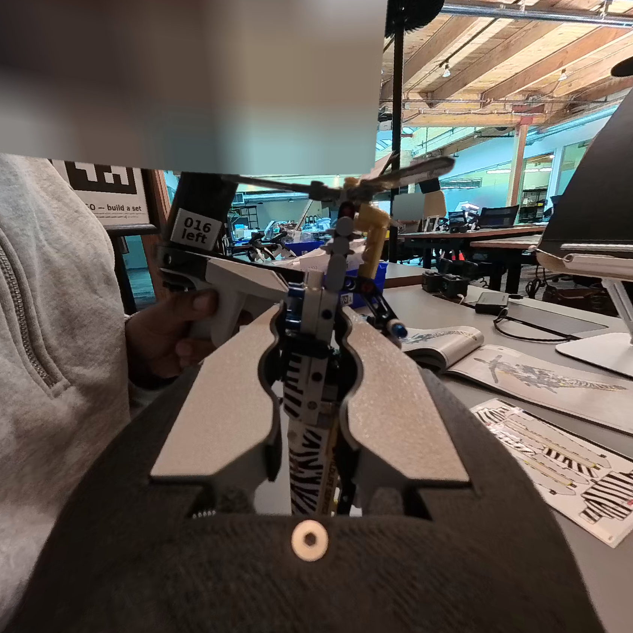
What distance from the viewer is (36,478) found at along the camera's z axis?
144mm

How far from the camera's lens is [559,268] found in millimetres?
447

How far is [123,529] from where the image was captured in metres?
0.052

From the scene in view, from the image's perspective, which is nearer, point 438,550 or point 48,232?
point 438,550

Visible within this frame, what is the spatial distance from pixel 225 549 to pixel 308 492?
0.399 ft

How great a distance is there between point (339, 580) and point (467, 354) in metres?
0.472

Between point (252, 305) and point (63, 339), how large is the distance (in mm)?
123

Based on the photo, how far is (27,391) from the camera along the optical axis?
147 millimetres

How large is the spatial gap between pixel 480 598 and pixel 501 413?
1.117ft

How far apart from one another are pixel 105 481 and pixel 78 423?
15.9 cm

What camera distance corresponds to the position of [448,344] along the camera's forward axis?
441 mm

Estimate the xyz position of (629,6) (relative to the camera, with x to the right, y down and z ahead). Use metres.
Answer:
(3.940, -3.886, 4.072)

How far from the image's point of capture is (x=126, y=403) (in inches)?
8.91

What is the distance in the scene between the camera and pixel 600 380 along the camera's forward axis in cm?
37.6

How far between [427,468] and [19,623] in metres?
0.072

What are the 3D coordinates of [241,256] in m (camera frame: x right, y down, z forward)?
(-0.510, -0.406, 2.082)

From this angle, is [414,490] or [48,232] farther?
[48,232]

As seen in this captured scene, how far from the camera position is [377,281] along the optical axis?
2.614 feet

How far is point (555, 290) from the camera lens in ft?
8.232

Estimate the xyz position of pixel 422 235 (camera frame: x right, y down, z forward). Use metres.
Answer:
(1.016, -0.770, 2.944)
